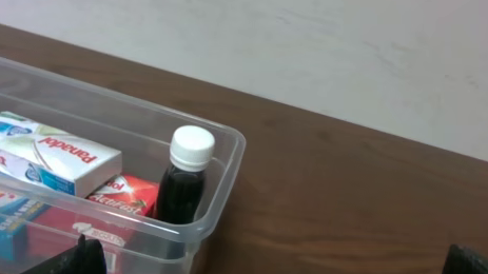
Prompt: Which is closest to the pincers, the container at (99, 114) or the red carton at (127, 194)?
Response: the red carton

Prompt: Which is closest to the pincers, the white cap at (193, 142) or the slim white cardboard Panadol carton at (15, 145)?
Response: the white cap

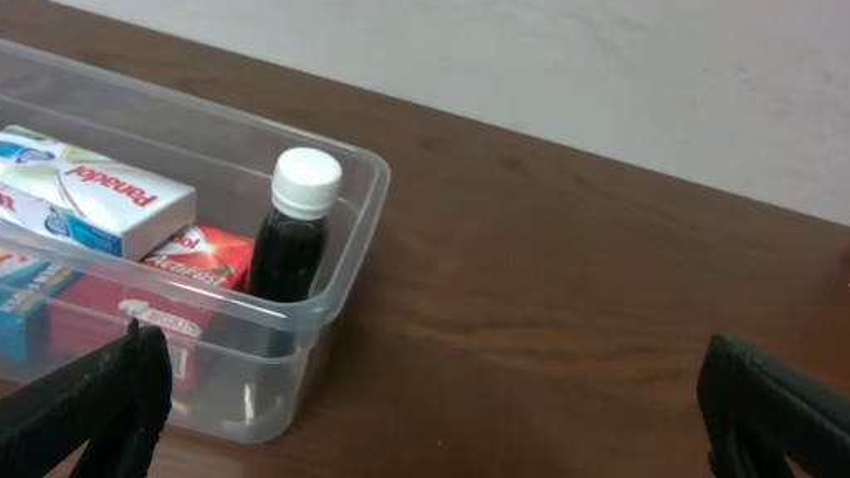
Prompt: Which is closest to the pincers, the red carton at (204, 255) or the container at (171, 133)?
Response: the red carton

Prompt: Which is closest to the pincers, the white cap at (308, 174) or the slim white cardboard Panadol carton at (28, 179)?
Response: the white cap

